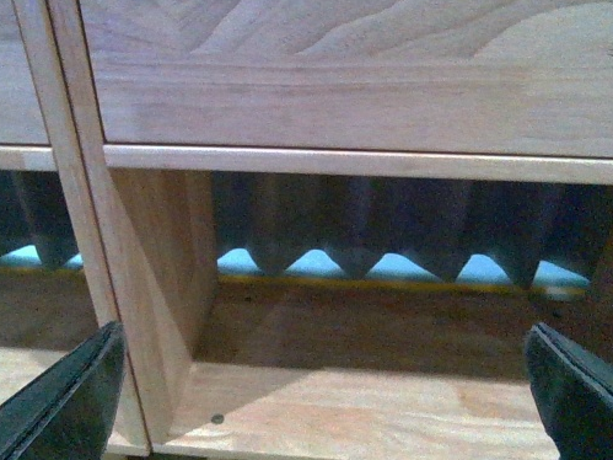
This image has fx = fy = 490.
- Which one is more in the foreground, pixel column 365, row 121 or pixel column 172, row 247?
[A] pixel column 172, row 247 [B] pixel column 365, row 121
- B
- Between pixel column 488, row 74 and pixel column 516, row 107, how far is it?
[A] 7 centimetres [B] 5 centimetres [C] 11 centimetres [D] 3 centimetres
- D
- So how far away from us is pixel column 334, row 118 in this picture?
[A] 11 centimetres [B] 33 centimetres [C] 19 centimetres
- B
- Checking: how far is pixel column 530, row 166 from my camera right now?
[A] 23 centimetres [B] 34 centimetres [C] 50 centimetres
- B
- From where this photo was taken, how far away is pixel column 516, row 107?
[A] 32 centimetres [B] 19 centimetres [C] 11 centimetres
- A
- i need the depth for pixel column 488, row 74
[A] 31 centimetres [B] 11 centimetres [C] 18 centimetres
- A
- Not the pixel distance, the real one: how far is pixel column 365, row 121 from pixel column 172, row 247?
[A] 28 centimetres [B] 55 centimetres
- A
- Need depth of pixel column 385, row 416 from the camera.
[A] 90 centimetres [B] 60 centimetres [C] 40 centimetres [D] 135 centimetres
- B
